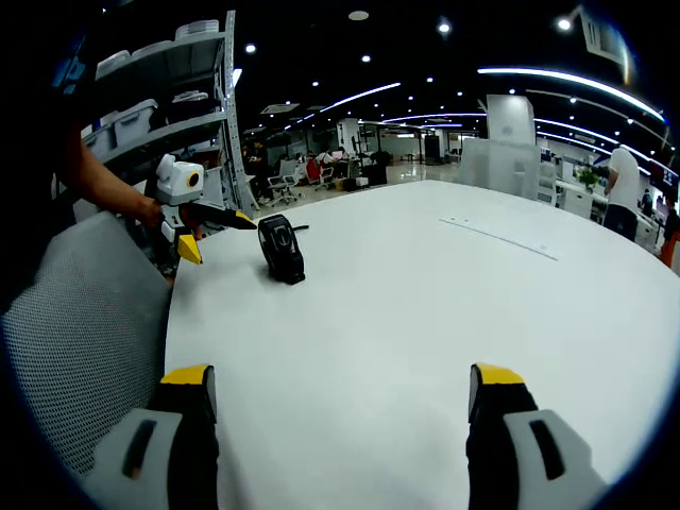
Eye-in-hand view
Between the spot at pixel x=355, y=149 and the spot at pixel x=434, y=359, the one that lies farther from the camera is the spot at pixel x=355, y=149.
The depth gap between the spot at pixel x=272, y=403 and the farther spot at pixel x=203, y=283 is 19 centimetres.
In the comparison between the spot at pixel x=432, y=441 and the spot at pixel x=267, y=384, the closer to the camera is the spot at pixel x=432, y=441.
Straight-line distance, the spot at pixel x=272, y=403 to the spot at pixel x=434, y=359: 14 centimetres.
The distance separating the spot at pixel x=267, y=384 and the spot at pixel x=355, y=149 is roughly 590 centimetres.
